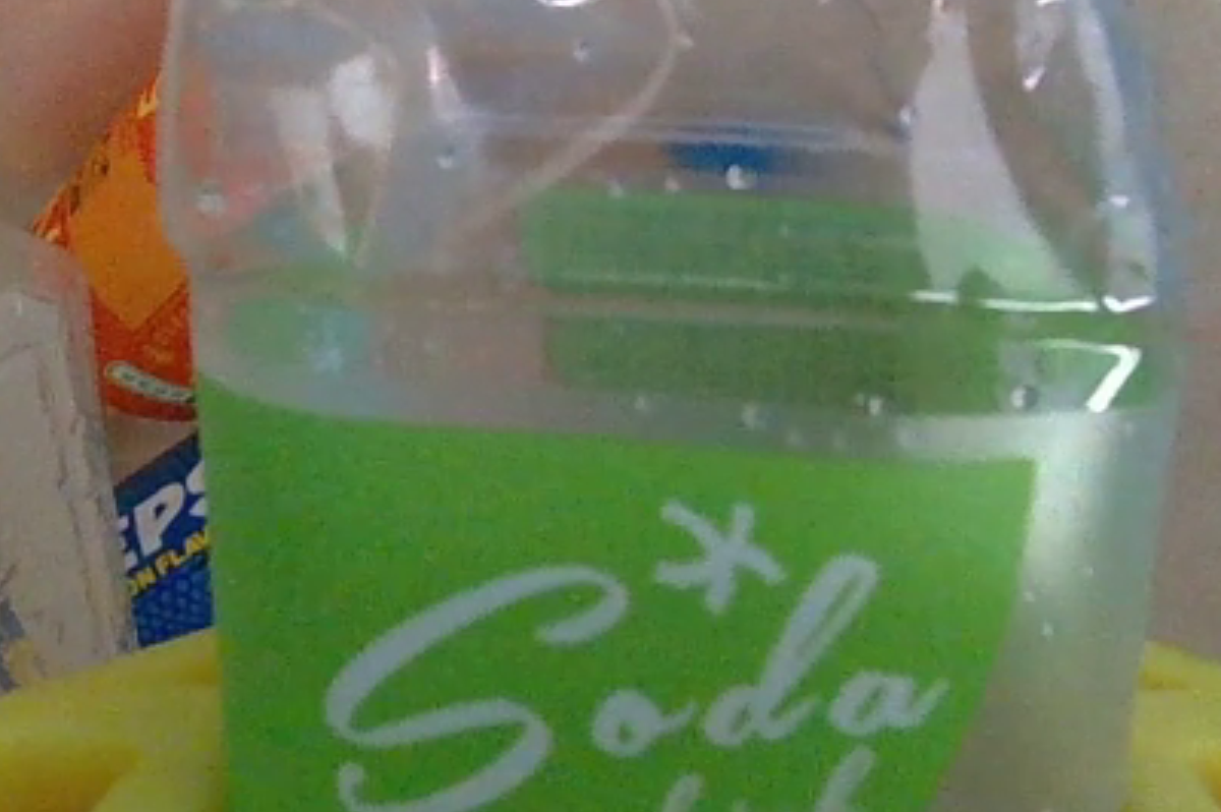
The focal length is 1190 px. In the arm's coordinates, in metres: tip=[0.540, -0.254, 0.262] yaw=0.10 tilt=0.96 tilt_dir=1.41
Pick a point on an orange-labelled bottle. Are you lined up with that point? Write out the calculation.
Orange-labelled bottle: at (120, 267)
Going straight down, the gripper lands at: (660, 673)
Gap right in the image ≈ -0.061 m
Gap up in the image ≈ 0.077 m
Image right, in the arm's axes = (cos(yaw), sin(yaw)) = (cos(0.10), sin(0.10)) = (0.995, 0.100)
Image up, in the arm's axes = (-sin(yaw), cos(yaw)) = (-0.100, 0.995)
Move = gap right × image right + gap up × image up = -0.061 × (0.995, 0.100) + 0.077 × (-0.100, 0.995) = (-0.068, 0.071) m
Goal = tip + move = (0.540, -0.254) + (-0.068, 0.071) = (0.472, -0.183) m
Distance to move = √((-0.068)² + 0.071²) = 0.098 m
Lined up (within 0.02 m)? 0.098 ≥ 0.02, so no
